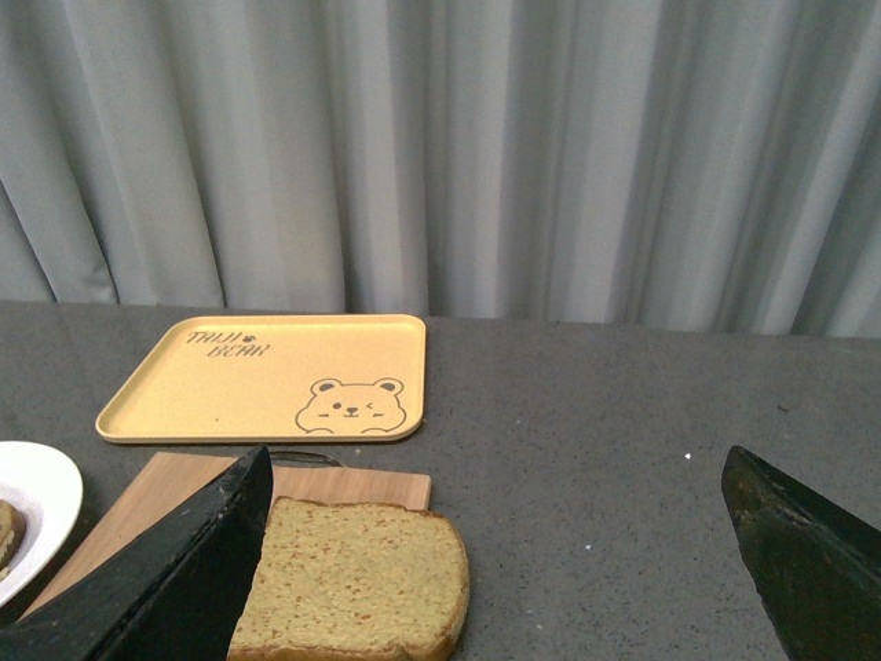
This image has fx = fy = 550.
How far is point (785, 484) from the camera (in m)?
0.086
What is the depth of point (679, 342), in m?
0.666
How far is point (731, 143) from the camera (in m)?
0.595
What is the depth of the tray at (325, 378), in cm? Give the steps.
Actual size ≈ 31.5 cm
Edge pixels: (126, 380), (422, 377)
Apparent size = √((422 - 126)² + (380 - 377)²) = 296 px
Depth = focal length · actual size / apparent size = 550 · 31.5 / 296 = 58.5 cm
